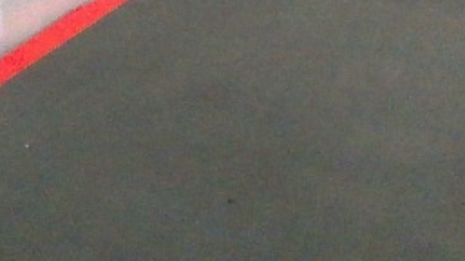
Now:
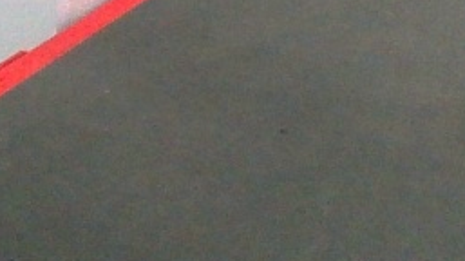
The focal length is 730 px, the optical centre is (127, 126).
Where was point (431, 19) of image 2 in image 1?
[422, 43]
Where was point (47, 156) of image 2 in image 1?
out of view
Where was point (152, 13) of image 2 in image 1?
[100, 39]
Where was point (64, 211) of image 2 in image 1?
out of view
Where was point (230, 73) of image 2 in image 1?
[179, 118]
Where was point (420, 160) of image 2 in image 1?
[397, 242]
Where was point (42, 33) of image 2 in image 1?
out of view
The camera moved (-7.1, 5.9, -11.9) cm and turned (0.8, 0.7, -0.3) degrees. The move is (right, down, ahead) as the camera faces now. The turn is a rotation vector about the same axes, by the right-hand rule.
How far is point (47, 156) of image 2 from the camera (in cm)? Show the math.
Same point in image 1: out of view, so can't triangulate
Depth by eye ≈ 62.0 cm
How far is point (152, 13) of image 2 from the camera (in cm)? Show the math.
Same point in image 1: (100, 39)
Lens distortion: small
Corrected for the turn = (100, 39) rotated by (-0.8, -0.7, 0.3) degrees = (92, 49)
Disparity in x = 92 - 152 = -60 px
Pixels from centre = 92 - 127 = -35 px
Depth = (focal length · move right - pixels from centre · move ahead) / disparity = (730 · (-7.1) - (-35) · (-11.9)) / (-60) = (-5183 - 416.5) / (-60) = -5599.5 / (-60) = 93.3 cm
